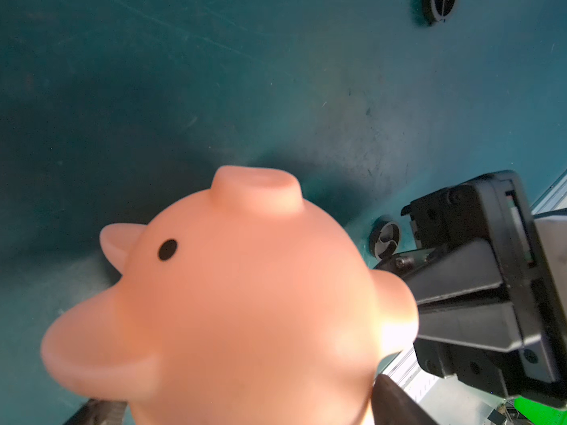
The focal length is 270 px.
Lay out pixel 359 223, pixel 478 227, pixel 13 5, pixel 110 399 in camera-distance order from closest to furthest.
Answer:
1. pixel 110 399
2. pixel 13 5
3. pixel 478 227
4. pixel 359 223

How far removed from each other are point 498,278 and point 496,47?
9.61 inches

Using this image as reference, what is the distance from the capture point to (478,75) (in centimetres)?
27.7

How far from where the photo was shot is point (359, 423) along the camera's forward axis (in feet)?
0.266

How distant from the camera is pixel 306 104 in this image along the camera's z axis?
16.9 centimetres

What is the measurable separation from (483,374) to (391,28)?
204 millimetres

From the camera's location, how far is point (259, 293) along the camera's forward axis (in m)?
0.071

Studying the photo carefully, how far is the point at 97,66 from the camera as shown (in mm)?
102

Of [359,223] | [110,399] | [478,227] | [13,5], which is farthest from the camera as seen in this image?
[359,223]

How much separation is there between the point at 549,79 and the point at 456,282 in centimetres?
37.6

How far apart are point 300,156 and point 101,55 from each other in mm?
116

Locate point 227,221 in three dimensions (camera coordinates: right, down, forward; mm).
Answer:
(-17, 3, 78)

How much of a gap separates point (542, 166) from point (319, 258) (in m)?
0.519

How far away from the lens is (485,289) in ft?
0.463

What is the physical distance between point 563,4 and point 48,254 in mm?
515

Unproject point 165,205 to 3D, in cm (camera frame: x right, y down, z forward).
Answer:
(-6.1, -0.3, 13.2)

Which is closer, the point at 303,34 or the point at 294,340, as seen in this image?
the point at 294,340

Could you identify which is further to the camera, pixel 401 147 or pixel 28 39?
pixel 401 147

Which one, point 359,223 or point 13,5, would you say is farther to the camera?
point 359,223

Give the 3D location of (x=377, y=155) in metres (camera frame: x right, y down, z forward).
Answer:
(0.071, -0.041, 0.222)

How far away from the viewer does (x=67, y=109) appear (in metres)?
0.099

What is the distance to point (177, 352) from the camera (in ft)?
0.214

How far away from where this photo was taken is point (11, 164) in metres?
0.092
